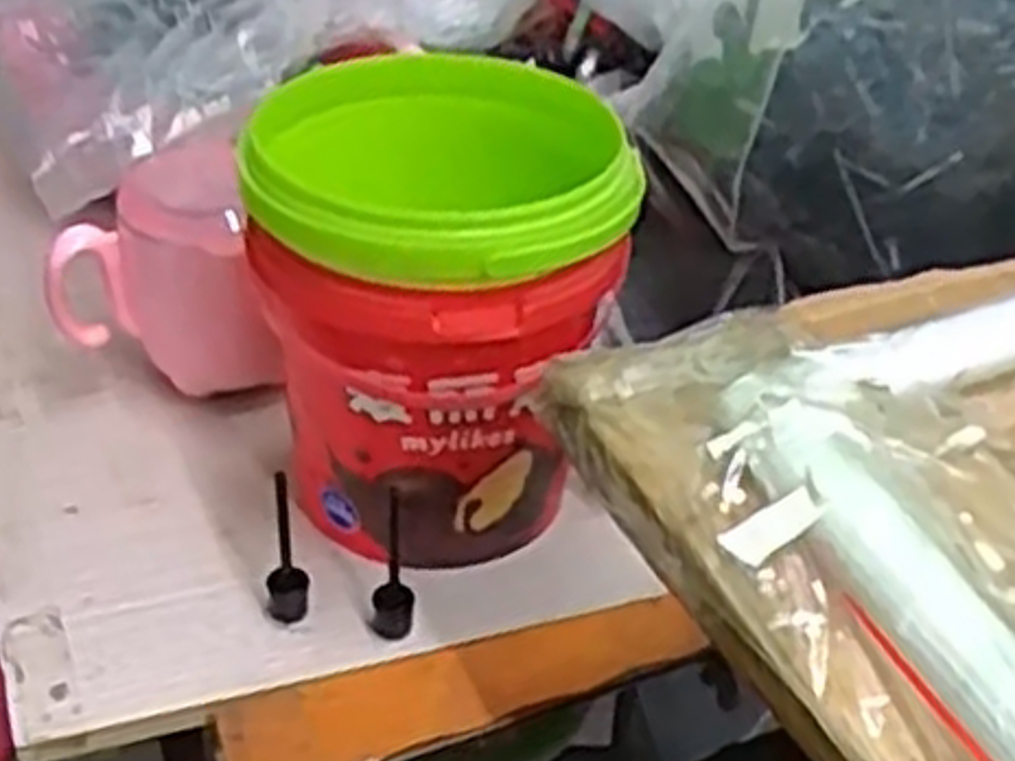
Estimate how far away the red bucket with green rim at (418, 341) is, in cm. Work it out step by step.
Edges: (441, 53), (441, 569)
Actual size ≈ 19.1 cm
Size in the image = 569 - 53 = 516 px
Focal length ≈ 1450 px
Depth = focal length × actual size / size in the image = 1450 × 19.1 / 516 = 53.7 cm
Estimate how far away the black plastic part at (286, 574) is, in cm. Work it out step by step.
Edges: (284, 472), (284, 625)
Actual size ≈ 5.4 cm
Size in the image = 625 - 472 = 153 px
Depth = focal length × actual size / size in the image = 1450 × 5.4 / 153 = 51.2 cm
